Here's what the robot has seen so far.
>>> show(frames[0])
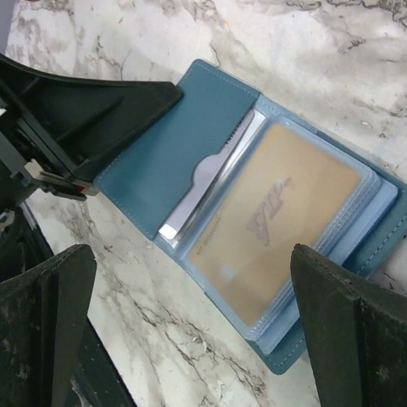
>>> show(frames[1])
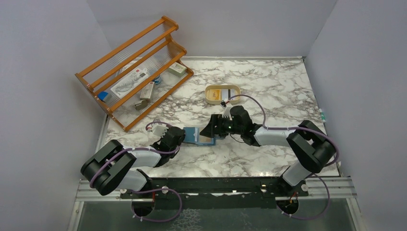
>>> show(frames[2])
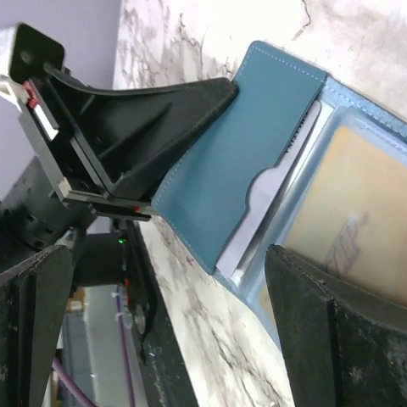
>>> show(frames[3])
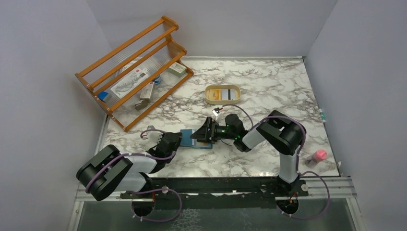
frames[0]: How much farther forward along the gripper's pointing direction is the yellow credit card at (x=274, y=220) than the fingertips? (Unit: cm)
2.6 centimeters

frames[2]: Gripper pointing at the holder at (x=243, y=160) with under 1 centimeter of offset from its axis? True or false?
false

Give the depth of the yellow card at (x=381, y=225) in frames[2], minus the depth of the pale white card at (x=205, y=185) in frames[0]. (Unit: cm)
-9.5 centimeters

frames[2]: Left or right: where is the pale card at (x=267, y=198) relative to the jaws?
right

